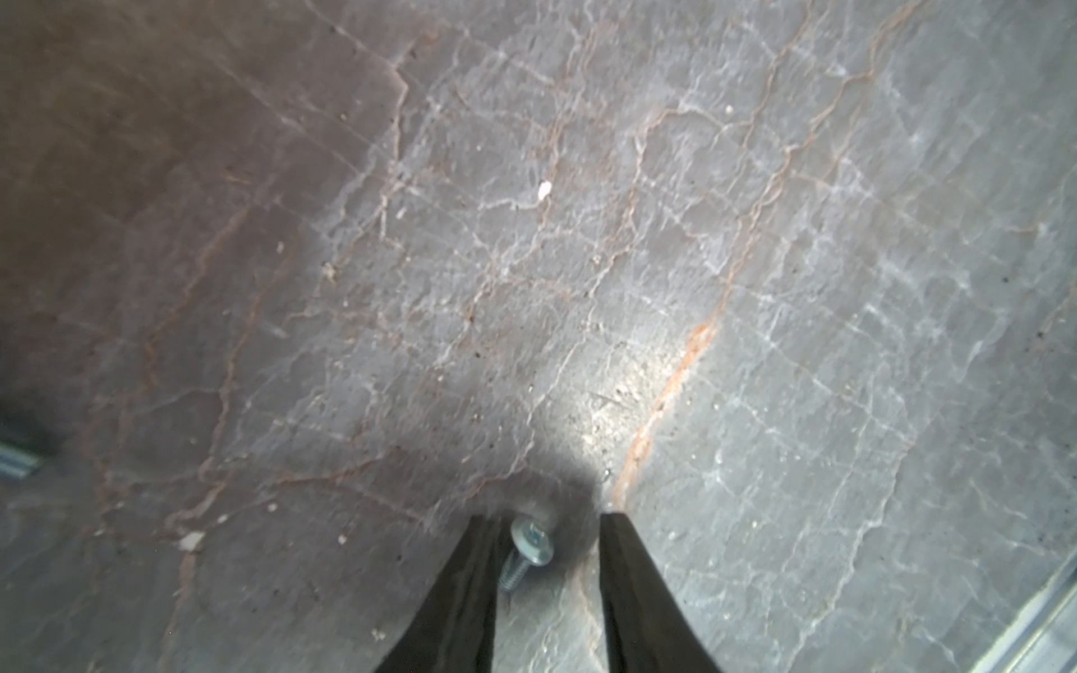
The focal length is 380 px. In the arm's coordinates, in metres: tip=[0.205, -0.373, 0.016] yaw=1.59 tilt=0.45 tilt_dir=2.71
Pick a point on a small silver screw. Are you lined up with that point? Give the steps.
Small silver screw: at (528, 544)
Where the gripper would land: (543, 539)
Gap right in the picture ≈ -0.004 m
Gap up in the picture ≈ 0.000 m
Picture right, in the arm's axes = (cos(yaw), sin(yaw)) = (cos(1.59), sin(1.59)) = (-0.019, 1.000)
Picture up, in the arm's axes = (-sin(yaw), cos(yaw)) = (-1.000, -0.019)
Move = gap right · picture right + gap up · picture up = -0.004 · (-0.019, 1.000) + 0.000 · (-1.000, -0.019) = (0.000, -0.004) m
Goal = tip + move = (0.205, -0.373) + (0.000, -0.004) = (0.205, -0.377) m
Length of the move = √(0.000² + (-0.004)²) = 0.004 m
Lined up (within 0.02 m)? 0.004 < 0.02, so yes
